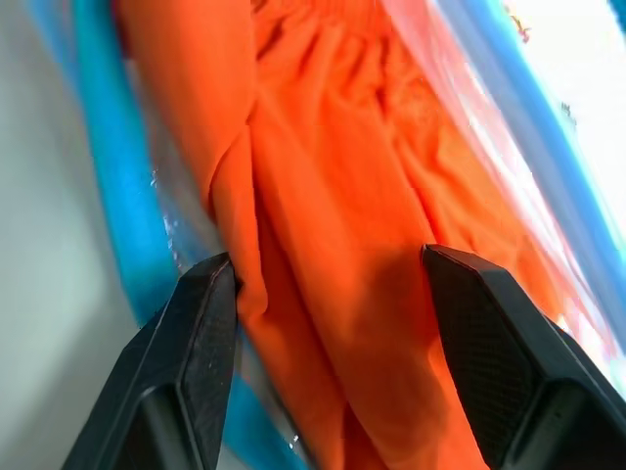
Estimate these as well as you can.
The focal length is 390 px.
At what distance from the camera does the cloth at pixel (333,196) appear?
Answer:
4 in.
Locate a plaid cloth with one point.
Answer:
I can't spot any plaid cloth.
